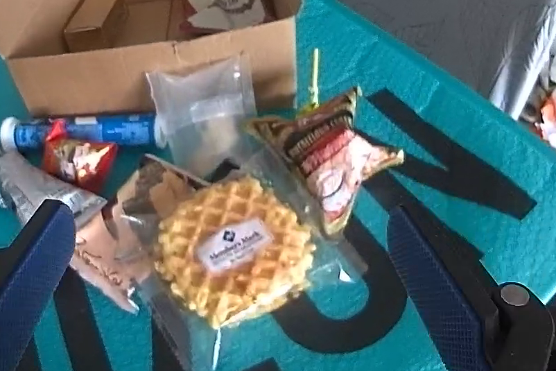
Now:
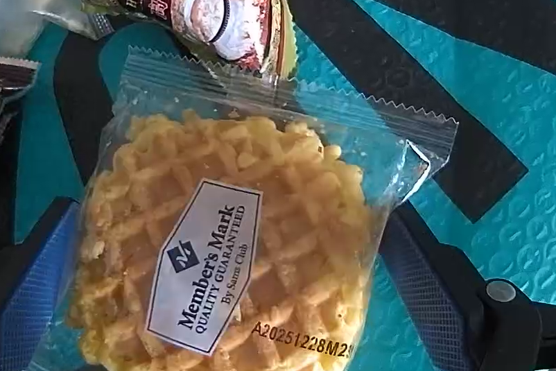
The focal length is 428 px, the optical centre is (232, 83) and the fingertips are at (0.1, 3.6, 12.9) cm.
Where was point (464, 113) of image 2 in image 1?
[451, 231]
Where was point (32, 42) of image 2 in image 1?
[212, 171]
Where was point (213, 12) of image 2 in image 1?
[333, 185]
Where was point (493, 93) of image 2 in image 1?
[466, 221]
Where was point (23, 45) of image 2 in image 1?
[206, 171]
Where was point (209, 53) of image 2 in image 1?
[318, 201]
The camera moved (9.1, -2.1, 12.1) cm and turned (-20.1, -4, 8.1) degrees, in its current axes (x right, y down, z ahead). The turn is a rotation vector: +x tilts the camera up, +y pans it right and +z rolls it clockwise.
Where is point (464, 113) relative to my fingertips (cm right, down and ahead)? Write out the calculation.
Same point in image 1: (451, 231)
Lens distortion: too large to triangulate
Estimated depth ≈ 12.1 cm
Right of the camera ≈ 7.4 cm
Down from the camera ≈ 0.9 cm
Offset = (right, down, depth) − fingertips = (7.4, 0.9, 12.1) − (0.1, 3.6, 12.9) = (7.3, -2.7, -0.8) cm
Would the fingertips close on that exact spot? no
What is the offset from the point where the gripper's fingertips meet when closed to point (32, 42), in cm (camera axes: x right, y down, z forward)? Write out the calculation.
Same point in image 1: (212, 171)
Lens distortion: too large to triangulate
Estimated depth ≈ 19.0 cm
Right of the camera ≈ -9.6 cm
Down from the camera ≈ -2.0 cm
Offset = (right, down, depth) − fingertips = (-9.6, -2.0, 19.0) − (0.1, 3.6, 12.9) = (-9.7, -5.6, 6.1) cm
Would the fingertips close on that exact spot? no
